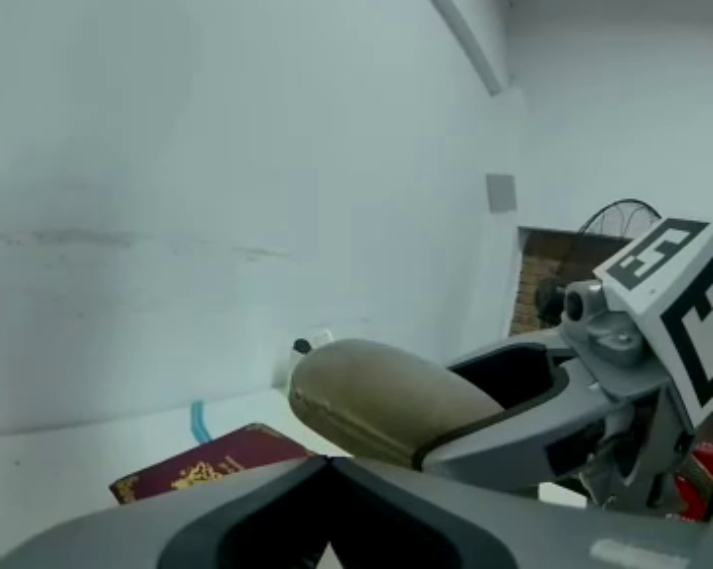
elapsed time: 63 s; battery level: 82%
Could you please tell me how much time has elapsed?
The elapsed time is 63 seconds.

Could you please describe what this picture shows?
A gripper with a tan padded finger and black-and-white markers is near a dark red booklet with gold print on a white surface beside a pale wall.

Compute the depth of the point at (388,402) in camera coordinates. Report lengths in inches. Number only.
5.4

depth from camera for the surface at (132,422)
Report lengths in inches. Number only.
13.8

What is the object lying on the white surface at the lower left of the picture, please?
A passport-like booklet.

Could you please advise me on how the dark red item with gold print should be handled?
Gently, without bending it.

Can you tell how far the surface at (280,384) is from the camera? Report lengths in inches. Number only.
23.6

